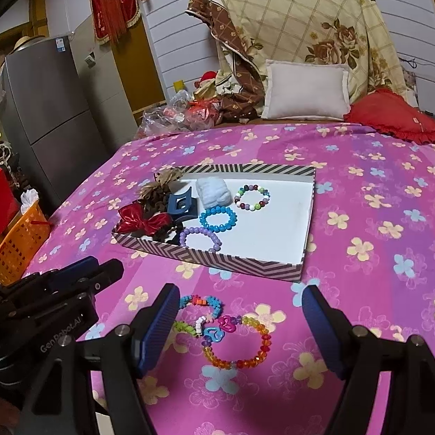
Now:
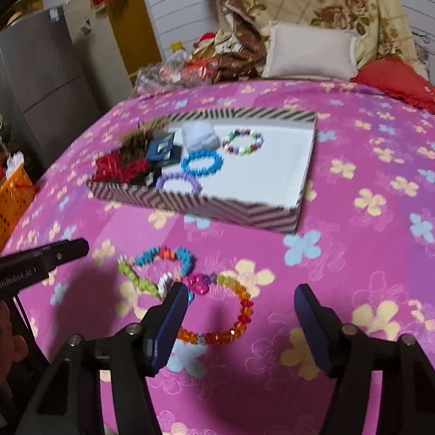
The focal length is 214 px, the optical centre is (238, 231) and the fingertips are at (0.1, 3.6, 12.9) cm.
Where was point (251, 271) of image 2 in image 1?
[268, 313]
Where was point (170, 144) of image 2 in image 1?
[189, 200]
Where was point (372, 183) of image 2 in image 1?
[363, 230]
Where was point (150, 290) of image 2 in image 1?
[187, 330]
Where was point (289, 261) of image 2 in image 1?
[296, 303]
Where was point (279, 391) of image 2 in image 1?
[294, 399]
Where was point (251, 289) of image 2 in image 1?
[268, 326]
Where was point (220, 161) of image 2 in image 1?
[234, 218]
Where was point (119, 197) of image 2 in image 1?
[146, 248]
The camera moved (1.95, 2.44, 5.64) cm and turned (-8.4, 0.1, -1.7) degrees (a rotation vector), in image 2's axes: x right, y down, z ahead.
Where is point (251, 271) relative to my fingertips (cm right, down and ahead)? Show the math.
In image 1: (268, 313)
Lens distortion: too large to triangulate
Depth ≈ 18.4 cm
Right of the camera = (x - centre x) × depth / focal length = (251 - 238) × 18.4 / 214 = 1.1 cm
Down from the camera = (y - centre y) × depth / focal length = (271 - 231) × 18.4 / 214 = 3.4 cm
Offset = (right, down, depth) - fingertips = (1.1, 3.4, 18.4) - (0.1, 3.6, 12.9) = (1.0, -0.2, 5.5) cm
Is that point where the fingertips would close? no
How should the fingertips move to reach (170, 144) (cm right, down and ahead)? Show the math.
In image 1: (189, 200)
Lens distortion: too large to triangulate
Depth ≈ 30.4 cm
Right of the camera ≈ -10.7 cm
Down from the camera ≈ -13.7 cm
Offset = (right, down, depth) - fingertips = (-10.7, -13.7, 30.4) - (0.1, 3.6, 12.9) = (-10.8, -17.3, 17.5) cm
Is that point where the fingertips would close? no
